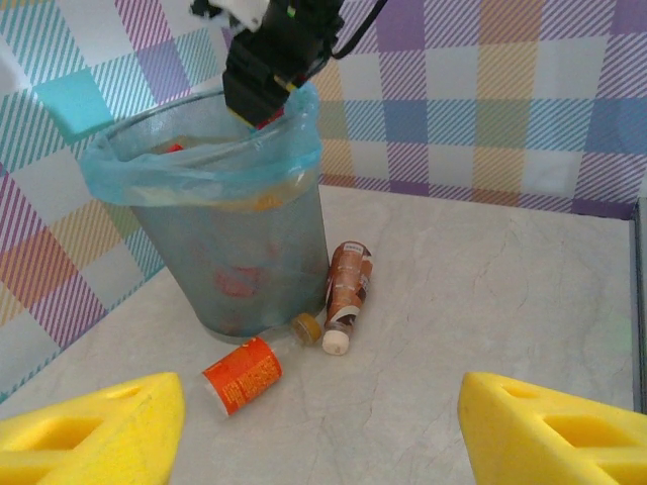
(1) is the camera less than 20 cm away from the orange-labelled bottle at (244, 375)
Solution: nope
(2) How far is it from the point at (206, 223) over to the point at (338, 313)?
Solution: approximately 20.7 cm
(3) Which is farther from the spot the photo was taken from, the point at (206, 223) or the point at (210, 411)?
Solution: the point at (210, 411)
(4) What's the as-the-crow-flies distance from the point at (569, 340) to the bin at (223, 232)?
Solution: approximately 41.4 cm
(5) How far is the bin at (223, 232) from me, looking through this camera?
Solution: approximately 41.1 cm
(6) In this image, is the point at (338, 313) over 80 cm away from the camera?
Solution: nope
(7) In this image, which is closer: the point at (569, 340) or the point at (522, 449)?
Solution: the point at (522, 449)
